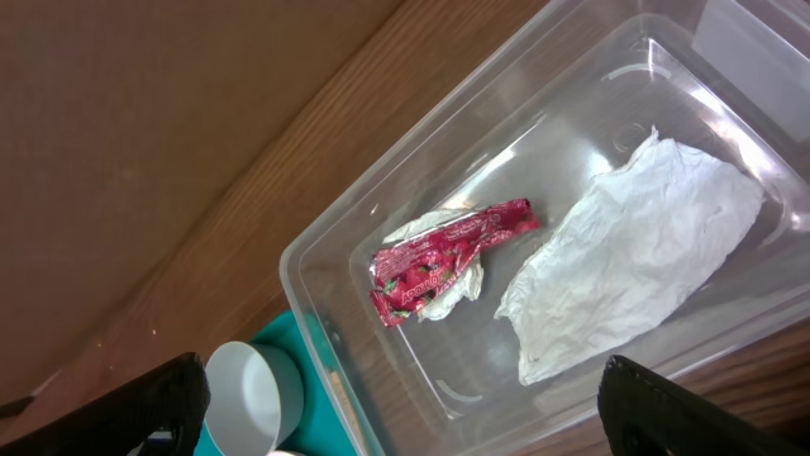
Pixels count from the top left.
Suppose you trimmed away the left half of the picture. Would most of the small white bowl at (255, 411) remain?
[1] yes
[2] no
2
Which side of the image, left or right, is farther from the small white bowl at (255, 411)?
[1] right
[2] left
1
